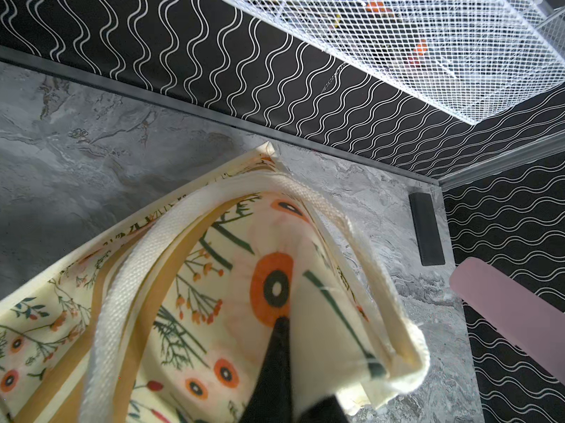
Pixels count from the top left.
Q1. Find the black block and give the pixel. (Use "unknown" if it's out of view.)
A1. [426, 228]

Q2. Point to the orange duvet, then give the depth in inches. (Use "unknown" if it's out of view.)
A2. unknown

Q3. Of the two, the spot at [53, 232] and the spot at [531, 227], which one is farther back?
A3. spot at [531, 227]

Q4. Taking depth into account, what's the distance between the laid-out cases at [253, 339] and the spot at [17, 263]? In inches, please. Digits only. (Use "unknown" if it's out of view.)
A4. unknown

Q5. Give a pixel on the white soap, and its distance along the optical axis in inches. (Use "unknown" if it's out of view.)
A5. unknown

Q6. How far is the spot at [192, 50] to the spot at [513, 73]? In inches, please. Digits only.
A6. 17.4

